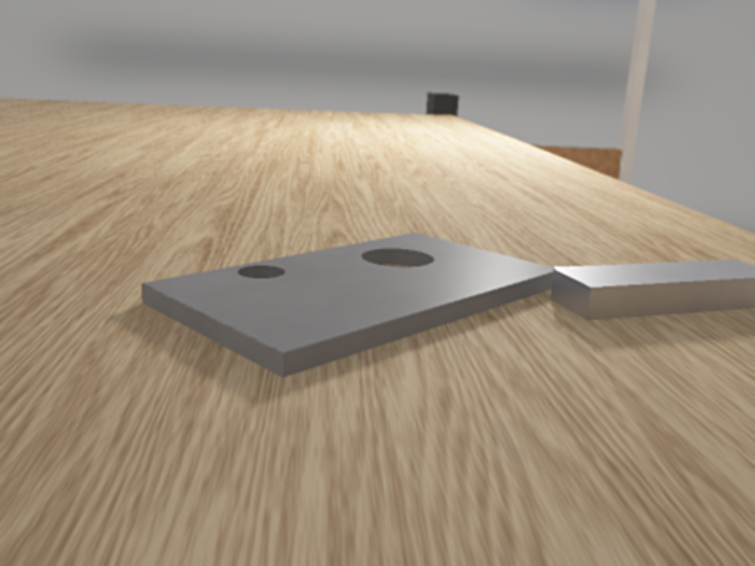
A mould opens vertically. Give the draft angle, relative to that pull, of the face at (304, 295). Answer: 90°
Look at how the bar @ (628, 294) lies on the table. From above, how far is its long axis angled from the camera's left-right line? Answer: 18°
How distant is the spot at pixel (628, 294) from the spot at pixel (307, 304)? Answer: 15.1 centimeters
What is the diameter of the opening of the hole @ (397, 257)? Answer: 4.0 centimeters
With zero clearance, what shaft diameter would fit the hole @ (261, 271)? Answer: 2.4 centimeters
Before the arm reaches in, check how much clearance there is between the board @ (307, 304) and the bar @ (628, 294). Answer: 0.9 centimeters
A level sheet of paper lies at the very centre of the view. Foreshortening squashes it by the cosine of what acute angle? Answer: 73°
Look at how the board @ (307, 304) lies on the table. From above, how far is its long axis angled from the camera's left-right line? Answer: 45°
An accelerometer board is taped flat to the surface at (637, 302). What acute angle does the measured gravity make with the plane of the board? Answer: 0°
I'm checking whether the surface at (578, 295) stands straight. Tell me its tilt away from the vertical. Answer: 0°
